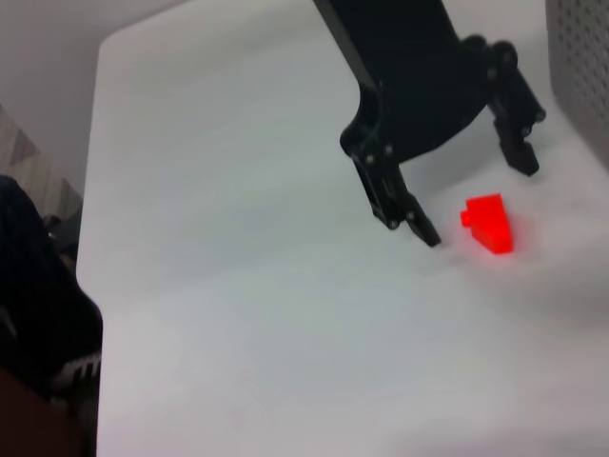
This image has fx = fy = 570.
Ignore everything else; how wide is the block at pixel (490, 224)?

Close to 2.3 cm.

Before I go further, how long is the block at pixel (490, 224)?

Around 3.3 cm, longest side.

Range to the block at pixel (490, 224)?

31.0 cm.

